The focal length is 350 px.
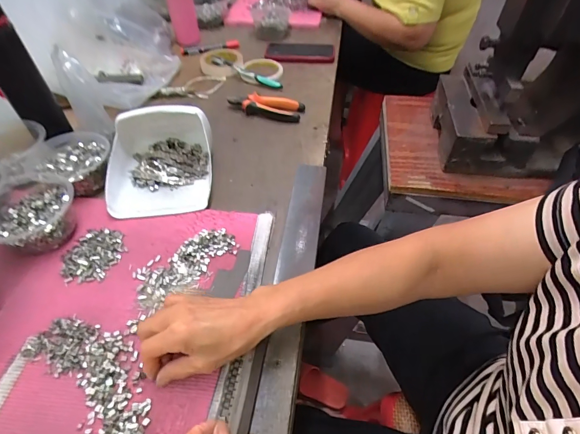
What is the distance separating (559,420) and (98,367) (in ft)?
1.323

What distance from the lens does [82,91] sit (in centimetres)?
55.8

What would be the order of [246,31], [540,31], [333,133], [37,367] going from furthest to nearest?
[333,133] → [246,31] → [540,31] → [37,367]

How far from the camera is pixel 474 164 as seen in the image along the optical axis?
60.4cm

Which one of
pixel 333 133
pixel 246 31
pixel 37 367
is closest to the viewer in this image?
pixel 37 367

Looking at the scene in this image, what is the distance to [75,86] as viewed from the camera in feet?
1.791

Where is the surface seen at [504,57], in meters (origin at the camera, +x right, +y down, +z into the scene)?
(0.334, -0.249, 0.543)

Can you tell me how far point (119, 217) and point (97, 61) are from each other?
0.466 meters

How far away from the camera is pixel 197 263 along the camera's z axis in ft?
1.464

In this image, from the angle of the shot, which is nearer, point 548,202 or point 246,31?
point 548,202

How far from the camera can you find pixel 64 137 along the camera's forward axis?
55.7 cm

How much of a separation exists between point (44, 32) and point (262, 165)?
567mm

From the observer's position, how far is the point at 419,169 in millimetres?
627

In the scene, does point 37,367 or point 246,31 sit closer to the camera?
point 37,367

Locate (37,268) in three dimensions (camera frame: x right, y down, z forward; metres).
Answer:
(-0.324, 0.067, 0.447)

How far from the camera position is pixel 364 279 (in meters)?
0.368

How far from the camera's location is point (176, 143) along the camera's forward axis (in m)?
0.585

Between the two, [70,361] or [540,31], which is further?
[540,31]

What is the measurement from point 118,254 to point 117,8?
2.121 ft

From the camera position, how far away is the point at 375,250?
1.300ft

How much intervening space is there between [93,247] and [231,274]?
18.8cm

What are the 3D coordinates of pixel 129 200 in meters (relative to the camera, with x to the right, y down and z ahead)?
(-0.239, -0.025, 0.519)

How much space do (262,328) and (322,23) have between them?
0.957 metres
